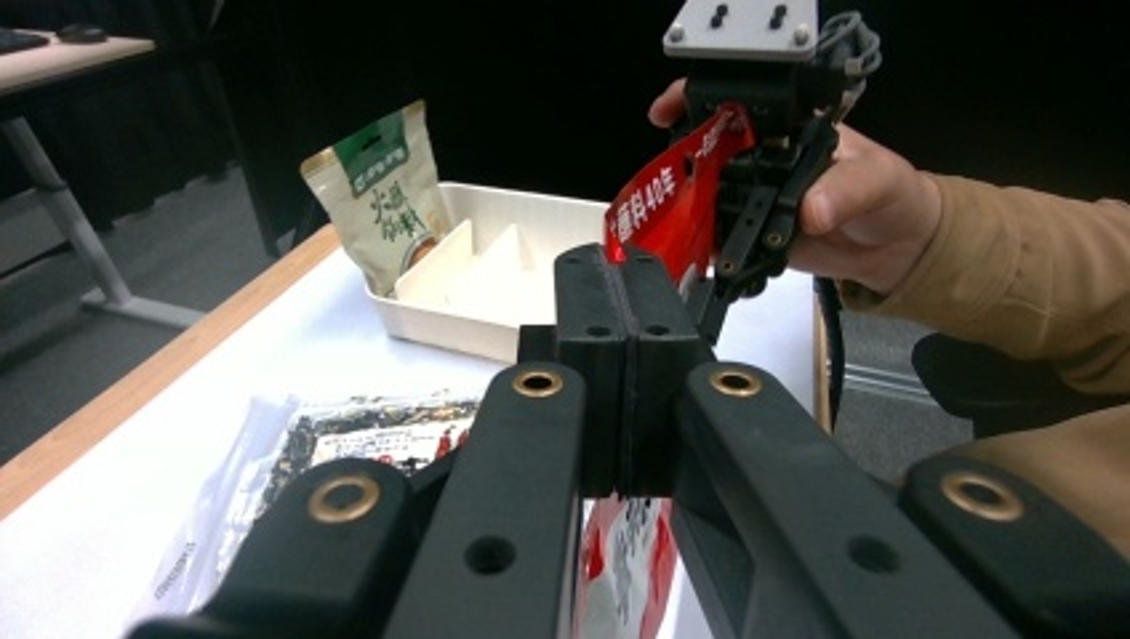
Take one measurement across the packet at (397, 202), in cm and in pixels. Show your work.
Real span ≈ 12.5 cm
Edges: (358, 130), (425, 254)
Span in pixels = √((425 − 358)² + (254 − 130)²) = 141 px
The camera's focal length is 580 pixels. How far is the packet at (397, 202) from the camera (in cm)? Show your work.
Depth = focal length × real span / span in pixels = 580 × 12.5 / 141 = 51.4 cm
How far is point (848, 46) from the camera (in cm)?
22.5
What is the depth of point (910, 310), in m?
0.327
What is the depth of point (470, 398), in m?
0.443
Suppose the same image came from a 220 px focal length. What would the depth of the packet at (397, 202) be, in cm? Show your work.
Depth = focal length × real span / span in pixels = 220 × 12.5 / 141 = 19.5 cm
